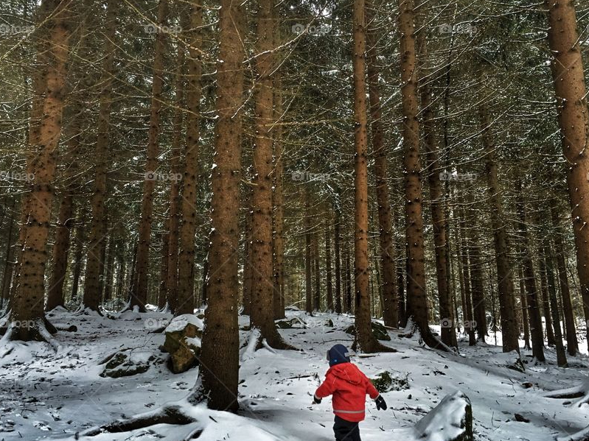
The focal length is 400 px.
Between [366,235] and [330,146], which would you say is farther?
[330,146]

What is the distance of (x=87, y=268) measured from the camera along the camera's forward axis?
1565 centimetres

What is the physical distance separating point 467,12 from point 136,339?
1253 cm

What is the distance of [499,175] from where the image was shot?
1615 cm

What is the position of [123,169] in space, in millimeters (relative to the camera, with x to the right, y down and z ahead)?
(-9238, -2749, 21646)

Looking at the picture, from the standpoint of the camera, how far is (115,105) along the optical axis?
1932 cm

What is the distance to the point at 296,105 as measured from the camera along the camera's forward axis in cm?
1469

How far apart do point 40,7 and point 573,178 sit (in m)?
14.8

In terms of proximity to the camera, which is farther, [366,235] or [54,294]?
[54,294]

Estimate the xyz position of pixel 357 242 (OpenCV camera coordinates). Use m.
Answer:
(1.51, 0.53, 9.52)

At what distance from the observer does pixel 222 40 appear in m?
6.03

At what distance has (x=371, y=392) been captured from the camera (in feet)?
16.4

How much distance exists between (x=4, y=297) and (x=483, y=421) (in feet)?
107

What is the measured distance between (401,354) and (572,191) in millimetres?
5072

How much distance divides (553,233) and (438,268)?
3.67 m

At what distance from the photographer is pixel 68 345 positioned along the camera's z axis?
10.3m

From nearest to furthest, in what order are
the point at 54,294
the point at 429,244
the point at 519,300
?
the point at 54,294 < the point at 429,244 < the point at 519,300

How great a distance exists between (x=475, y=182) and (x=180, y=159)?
12645 millimetres

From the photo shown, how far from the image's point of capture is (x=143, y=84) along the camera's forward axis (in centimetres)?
1844

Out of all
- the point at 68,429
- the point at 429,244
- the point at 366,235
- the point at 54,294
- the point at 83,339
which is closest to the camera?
the point at 68,429

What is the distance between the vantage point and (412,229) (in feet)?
37.1

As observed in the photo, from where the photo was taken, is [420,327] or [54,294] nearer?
[420,327]

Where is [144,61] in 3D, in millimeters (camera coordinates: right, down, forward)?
(-2491, -2652, 6676)
